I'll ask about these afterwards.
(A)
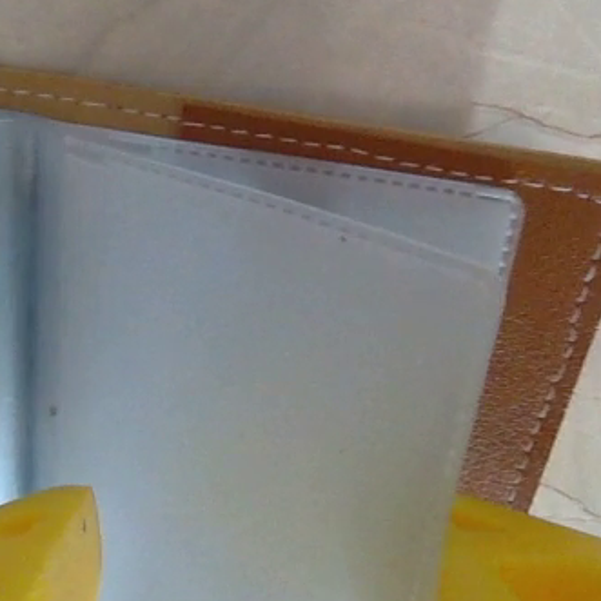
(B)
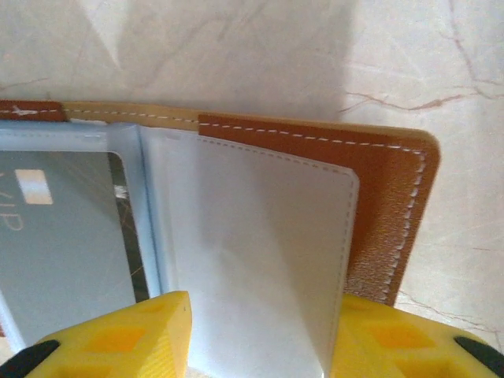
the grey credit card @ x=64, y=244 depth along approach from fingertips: 0.4 inches.
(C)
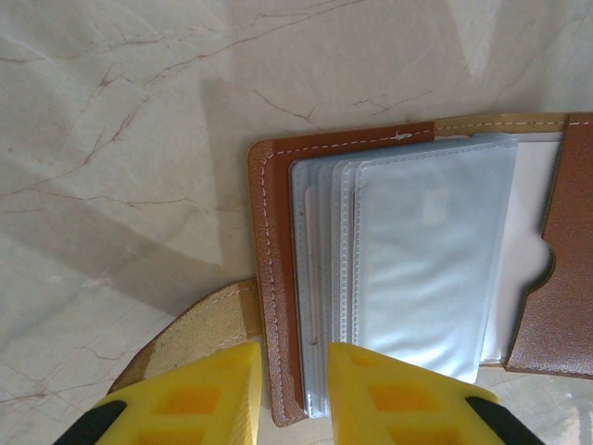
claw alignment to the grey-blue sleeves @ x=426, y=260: 1.6 inches to the right and 0.6 inches up.
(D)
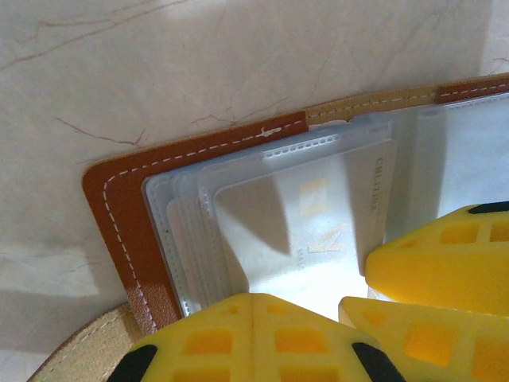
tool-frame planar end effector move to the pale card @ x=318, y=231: 0.8 inches to the right and 0.8 inches up.
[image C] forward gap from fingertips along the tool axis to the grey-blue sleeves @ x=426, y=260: 1.0 inches.
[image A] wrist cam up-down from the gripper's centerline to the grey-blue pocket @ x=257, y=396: 0.6 inches up.
